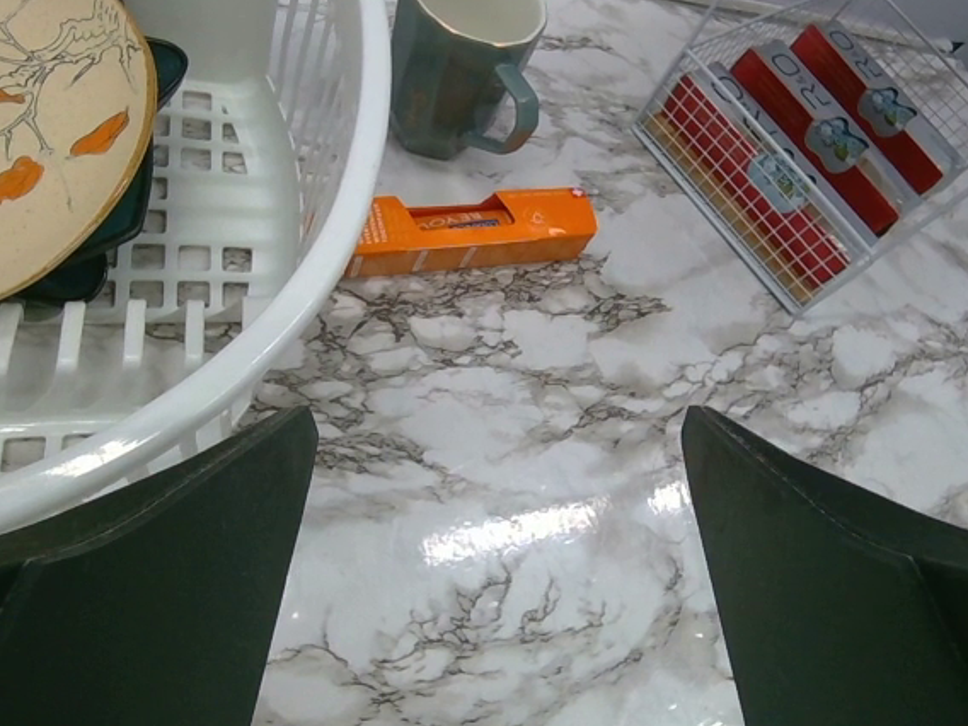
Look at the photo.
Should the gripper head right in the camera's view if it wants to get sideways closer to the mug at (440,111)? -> No
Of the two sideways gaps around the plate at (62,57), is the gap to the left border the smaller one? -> Yes
